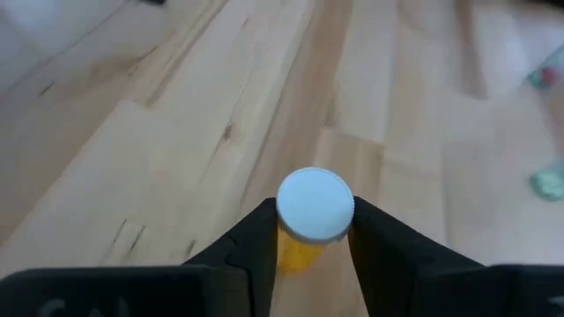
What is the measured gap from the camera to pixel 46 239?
0.137m

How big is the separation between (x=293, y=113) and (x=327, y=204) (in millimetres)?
114

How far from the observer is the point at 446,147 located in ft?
0.676

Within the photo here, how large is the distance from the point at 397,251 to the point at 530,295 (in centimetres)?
3.1

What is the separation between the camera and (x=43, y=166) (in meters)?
0.155

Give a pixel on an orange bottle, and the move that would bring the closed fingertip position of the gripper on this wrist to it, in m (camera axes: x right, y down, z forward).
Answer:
[310, 219], offset (-0.002, 0.000, -0.014)

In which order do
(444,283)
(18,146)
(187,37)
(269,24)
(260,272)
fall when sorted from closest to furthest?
1. (444,283)
2. (260,272)
3. (18,146)
4. (187,37)
5. (269,24)

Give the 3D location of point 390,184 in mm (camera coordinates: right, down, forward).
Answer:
(68, 15, 183)

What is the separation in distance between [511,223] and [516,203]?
0.057ft

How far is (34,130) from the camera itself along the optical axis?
166 millimetres

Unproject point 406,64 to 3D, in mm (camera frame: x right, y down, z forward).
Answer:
(107, -85, 250)

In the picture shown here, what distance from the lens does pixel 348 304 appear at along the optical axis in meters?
0.142

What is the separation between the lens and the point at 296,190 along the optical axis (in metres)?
0.102

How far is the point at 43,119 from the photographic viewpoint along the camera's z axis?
170mm

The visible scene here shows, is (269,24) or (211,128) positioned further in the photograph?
(269,24)

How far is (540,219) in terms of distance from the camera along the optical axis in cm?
18.5

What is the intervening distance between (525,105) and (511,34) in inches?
4.42

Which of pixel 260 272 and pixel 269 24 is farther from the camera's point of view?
pixel 269 24
